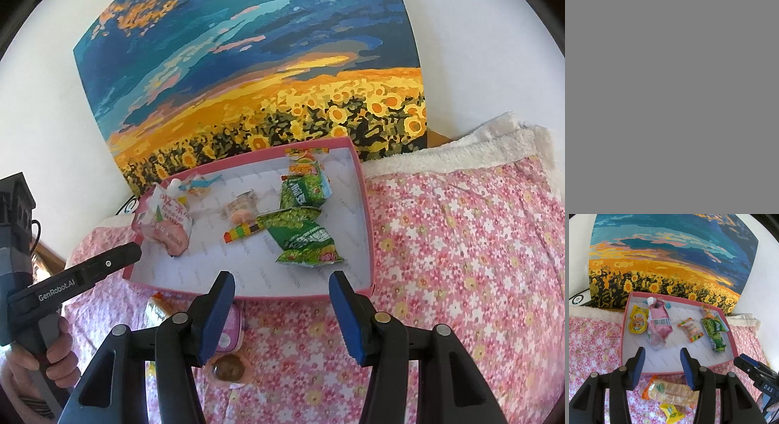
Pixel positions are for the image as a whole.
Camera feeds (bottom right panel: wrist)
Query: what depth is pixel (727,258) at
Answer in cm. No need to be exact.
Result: 22 cm
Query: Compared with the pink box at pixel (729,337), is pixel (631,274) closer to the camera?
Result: Yes
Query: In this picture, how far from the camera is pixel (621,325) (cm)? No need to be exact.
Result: 18 cm
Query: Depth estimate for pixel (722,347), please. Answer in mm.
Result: 217 mm
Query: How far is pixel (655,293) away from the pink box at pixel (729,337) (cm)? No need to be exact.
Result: 24 cm
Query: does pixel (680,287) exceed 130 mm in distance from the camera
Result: Yes
